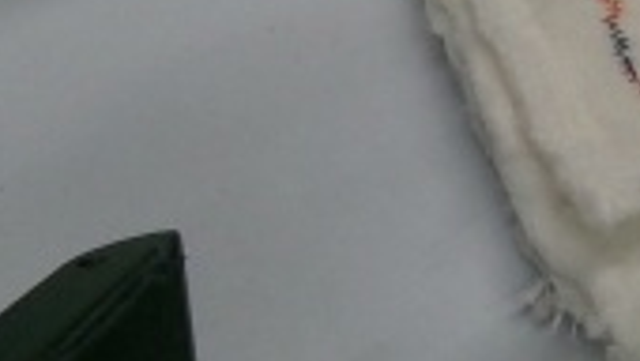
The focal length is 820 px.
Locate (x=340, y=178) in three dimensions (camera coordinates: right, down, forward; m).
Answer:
(0.005, 0.000, 0.156)

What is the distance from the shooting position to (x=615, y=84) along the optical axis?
14.6 centimetres

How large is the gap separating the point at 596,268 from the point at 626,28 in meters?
0.055

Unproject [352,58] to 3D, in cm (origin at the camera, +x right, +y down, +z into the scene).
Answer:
(0.7, -2.5, 17.4)

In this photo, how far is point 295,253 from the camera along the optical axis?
0.483 ft

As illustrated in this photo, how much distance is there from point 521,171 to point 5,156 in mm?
94

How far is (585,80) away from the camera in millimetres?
146

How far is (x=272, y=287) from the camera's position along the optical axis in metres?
0.143

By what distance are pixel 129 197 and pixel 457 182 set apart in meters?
0.060

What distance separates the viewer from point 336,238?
0.148 m

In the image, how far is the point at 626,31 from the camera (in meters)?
0.154

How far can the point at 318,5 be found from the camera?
7.21 inches

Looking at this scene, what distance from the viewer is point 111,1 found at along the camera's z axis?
0.608 feet

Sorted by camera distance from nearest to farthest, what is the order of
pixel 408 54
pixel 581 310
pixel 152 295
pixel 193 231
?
pixel 152 295 < pixel 581 310 < pixel 193 231 < pixel 408 54

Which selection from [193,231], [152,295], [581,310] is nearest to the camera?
[152,295]

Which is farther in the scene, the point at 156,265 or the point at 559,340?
the point at 559,340

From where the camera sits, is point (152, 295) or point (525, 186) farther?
point (525, 186)

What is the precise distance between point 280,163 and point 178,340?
0.070 meters

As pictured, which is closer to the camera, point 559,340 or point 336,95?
point 559,340

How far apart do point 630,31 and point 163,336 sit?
0.362 ft

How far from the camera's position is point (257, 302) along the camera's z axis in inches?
5.59

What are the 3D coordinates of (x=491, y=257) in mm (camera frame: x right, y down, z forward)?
(31, 14, 145)

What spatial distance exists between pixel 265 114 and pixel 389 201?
3.2 cm
